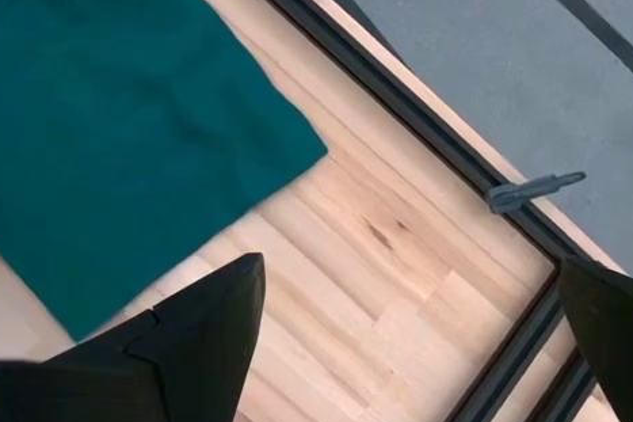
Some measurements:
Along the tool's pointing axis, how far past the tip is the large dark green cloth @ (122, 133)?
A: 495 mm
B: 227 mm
B: 227 mm
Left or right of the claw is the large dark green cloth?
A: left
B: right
A: left
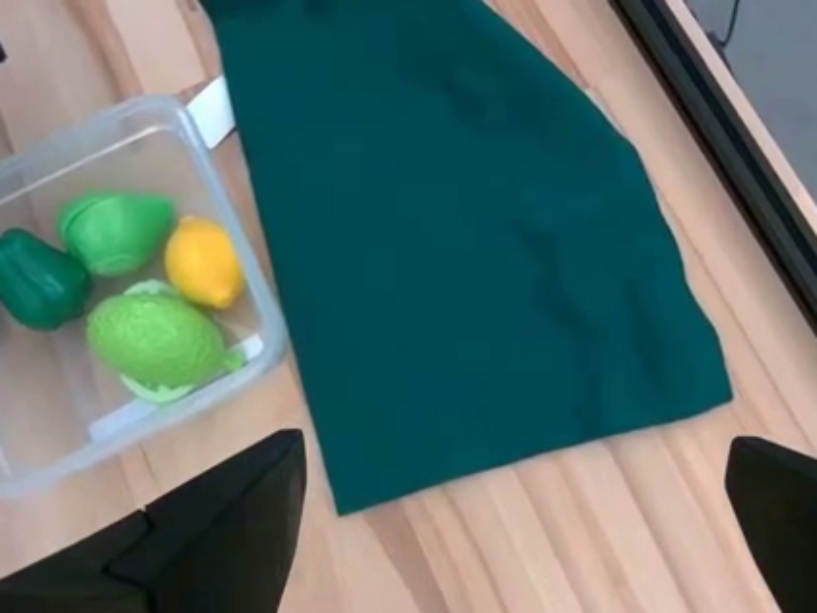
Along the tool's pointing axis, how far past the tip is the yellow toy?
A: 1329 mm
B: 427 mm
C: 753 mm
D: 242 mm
D: 242 mm
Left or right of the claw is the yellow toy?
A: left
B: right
A: left
